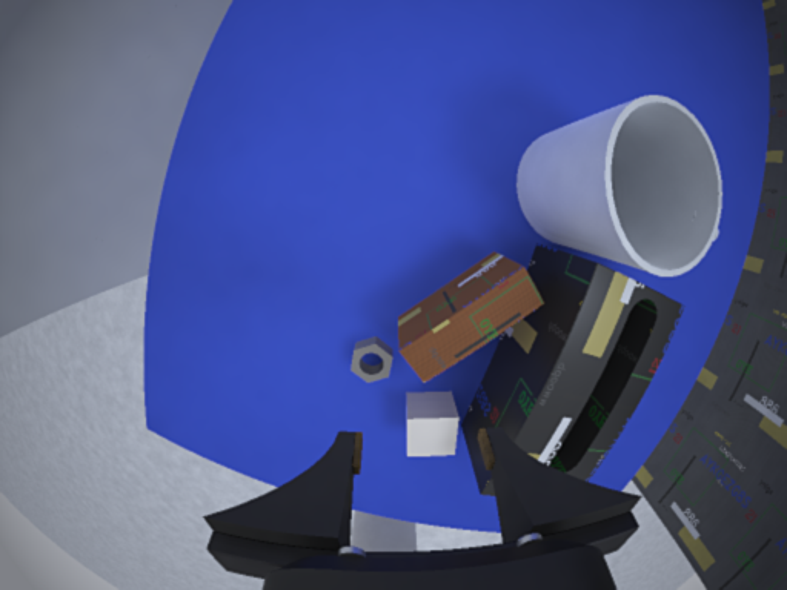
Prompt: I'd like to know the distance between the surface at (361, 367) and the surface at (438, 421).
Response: 6.2 centimetres

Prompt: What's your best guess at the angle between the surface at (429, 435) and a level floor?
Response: 0°

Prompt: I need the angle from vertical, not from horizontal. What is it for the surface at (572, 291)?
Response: 0°

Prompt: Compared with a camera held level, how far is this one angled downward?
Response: 75°

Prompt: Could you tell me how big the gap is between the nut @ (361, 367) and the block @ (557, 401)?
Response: 6.9 centimetres

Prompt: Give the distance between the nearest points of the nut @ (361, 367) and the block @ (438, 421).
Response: 2.4 centimetres

